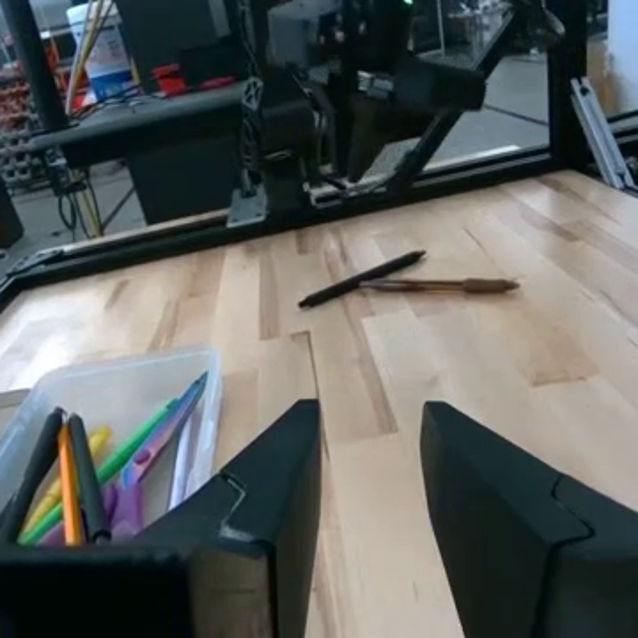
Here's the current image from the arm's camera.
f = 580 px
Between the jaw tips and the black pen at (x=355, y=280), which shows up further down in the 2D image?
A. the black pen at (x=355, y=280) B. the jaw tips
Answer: B
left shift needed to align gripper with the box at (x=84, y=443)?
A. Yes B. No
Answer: A
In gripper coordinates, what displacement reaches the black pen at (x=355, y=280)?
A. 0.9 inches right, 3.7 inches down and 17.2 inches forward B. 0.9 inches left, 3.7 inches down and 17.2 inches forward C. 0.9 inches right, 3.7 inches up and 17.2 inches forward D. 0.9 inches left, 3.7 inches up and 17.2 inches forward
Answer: A
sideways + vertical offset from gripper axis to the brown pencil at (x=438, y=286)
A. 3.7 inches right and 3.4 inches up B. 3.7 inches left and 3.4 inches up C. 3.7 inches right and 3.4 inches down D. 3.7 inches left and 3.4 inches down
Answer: C
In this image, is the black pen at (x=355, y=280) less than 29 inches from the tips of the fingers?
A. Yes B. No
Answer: A
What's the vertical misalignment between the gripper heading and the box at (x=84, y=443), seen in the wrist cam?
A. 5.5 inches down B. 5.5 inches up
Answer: A
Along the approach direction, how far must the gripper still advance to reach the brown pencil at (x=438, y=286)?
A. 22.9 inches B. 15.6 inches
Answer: B
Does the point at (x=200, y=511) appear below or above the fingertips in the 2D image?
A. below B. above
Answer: A
